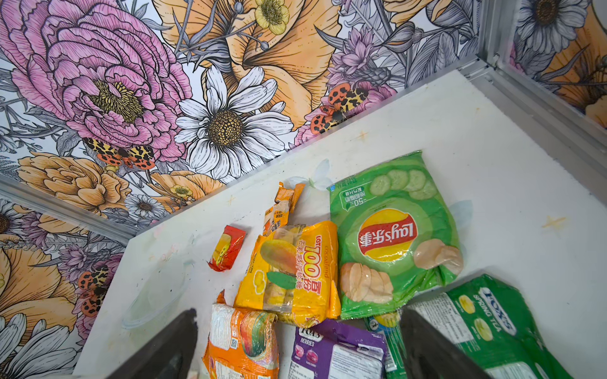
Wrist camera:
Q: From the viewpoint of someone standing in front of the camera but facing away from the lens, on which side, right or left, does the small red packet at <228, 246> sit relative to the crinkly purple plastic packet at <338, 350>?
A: left
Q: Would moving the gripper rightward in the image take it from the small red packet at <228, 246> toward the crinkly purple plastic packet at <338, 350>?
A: yes
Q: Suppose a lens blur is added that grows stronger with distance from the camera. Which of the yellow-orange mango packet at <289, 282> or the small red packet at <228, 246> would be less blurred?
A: the yellow-orange mango packet
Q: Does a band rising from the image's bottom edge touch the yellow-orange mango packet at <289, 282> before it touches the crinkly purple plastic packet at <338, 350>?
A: no
